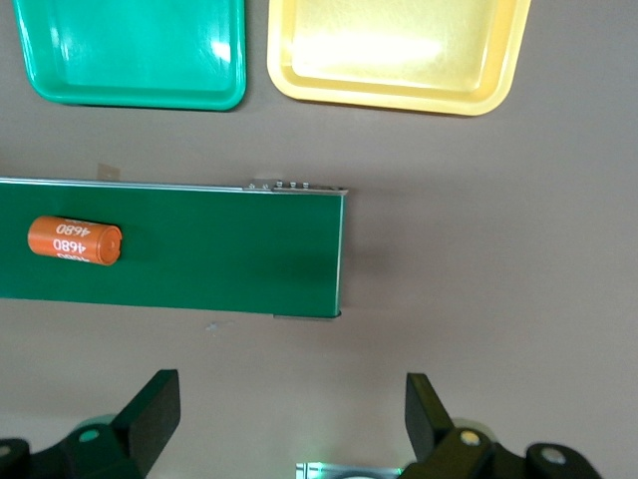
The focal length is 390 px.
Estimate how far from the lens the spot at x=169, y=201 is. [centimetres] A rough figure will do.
43 centimetres, roughly.
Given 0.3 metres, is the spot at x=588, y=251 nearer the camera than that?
No.
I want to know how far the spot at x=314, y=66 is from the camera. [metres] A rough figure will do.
I'd estimate 0.44 metres.
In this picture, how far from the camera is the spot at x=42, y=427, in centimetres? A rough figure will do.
Estimated at 65 centimetres.
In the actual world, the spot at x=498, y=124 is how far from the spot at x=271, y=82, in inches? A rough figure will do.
Straight line: 11 inches.
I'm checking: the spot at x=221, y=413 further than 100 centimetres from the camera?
No.
